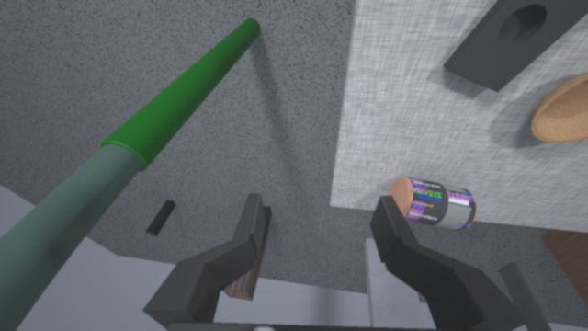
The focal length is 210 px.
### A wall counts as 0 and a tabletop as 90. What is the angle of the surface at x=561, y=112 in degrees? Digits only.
90

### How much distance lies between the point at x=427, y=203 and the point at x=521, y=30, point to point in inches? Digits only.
8.9

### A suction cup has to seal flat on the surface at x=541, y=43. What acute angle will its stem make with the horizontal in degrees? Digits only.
90

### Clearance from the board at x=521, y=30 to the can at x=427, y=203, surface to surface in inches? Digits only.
6.1

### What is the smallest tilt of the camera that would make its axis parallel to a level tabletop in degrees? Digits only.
43

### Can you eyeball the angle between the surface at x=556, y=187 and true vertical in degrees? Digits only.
90

